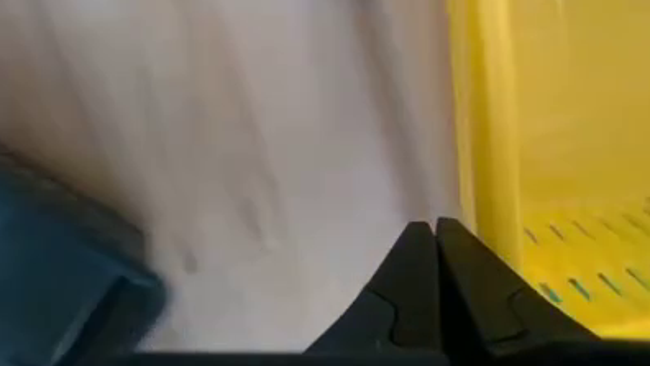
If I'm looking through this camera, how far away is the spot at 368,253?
about 0.207m
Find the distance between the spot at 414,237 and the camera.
about 0.093m
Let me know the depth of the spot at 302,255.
about 0.206m
